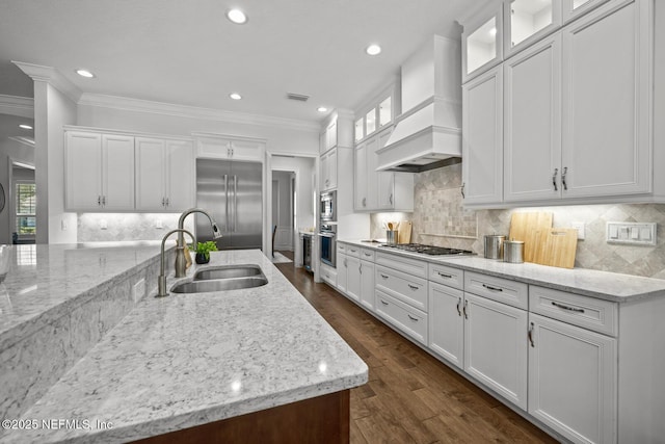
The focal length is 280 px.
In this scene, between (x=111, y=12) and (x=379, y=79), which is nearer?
(x=111, y=12)

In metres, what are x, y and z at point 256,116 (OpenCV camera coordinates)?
(-1.29, -1.78, 4.80)

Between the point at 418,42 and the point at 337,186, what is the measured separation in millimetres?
2312

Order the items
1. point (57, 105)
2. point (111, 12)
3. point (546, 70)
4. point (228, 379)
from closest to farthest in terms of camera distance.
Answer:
point (228, 379) → point (546, 70) → point (111, 12) → point (57, 105)

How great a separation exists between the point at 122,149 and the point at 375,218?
3734mm

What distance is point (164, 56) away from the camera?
9.94 ft

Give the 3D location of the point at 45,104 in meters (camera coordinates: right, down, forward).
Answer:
(-3.32, -1.36, 3.28)

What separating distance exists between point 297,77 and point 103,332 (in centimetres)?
342

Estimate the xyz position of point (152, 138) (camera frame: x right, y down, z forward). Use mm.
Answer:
(-2513, -1159, 3949)

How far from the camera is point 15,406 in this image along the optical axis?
481 millimetres

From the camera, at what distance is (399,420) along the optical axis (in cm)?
173

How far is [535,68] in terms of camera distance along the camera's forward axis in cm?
185

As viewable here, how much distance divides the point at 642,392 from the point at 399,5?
289 cm

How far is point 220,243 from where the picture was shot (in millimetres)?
4395

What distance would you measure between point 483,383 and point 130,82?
490 cm

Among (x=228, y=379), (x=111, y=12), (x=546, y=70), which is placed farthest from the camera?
(x=111, y=12)

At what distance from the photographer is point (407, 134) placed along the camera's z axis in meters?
2.85

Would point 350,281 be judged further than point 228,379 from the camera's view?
Yes

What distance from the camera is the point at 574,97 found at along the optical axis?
5.41 ft

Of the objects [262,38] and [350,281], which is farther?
[350,281]

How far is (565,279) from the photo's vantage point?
1.58 meters

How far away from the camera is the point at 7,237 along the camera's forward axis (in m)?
4.60

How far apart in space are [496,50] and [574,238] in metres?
1.47
